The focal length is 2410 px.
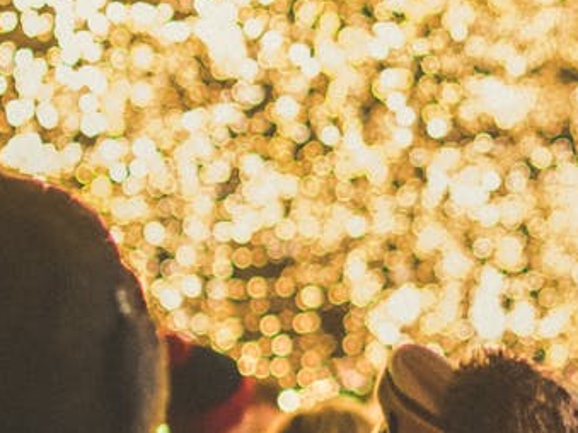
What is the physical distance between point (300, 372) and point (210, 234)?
2.10 meters

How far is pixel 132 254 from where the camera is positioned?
37.3ft

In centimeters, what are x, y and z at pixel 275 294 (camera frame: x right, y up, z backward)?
(-7, -43, -1341)

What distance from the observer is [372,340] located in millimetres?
13088

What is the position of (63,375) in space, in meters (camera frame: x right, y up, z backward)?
(-0.19, -0.14, -2.10)

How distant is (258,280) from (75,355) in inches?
462

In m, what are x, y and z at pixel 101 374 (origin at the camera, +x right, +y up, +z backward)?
(-0.16, -0.14, -2.13)

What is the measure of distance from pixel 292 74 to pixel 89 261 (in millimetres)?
9507

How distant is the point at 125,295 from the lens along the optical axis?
7.17 ft

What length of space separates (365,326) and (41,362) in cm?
1106

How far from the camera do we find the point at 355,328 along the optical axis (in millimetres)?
13366

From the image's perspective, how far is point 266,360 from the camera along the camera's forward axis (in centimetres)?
1416

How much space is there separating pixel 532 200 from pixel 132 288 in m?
10.1

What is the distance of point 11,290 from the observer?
2105mm

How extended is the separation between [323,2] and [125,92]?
1072 millimetres

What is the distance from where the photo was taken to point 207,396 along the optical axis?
279 inches

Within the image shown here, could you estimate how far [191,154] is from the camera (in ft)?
38.8

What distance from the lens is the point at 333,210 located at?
40.0 feet
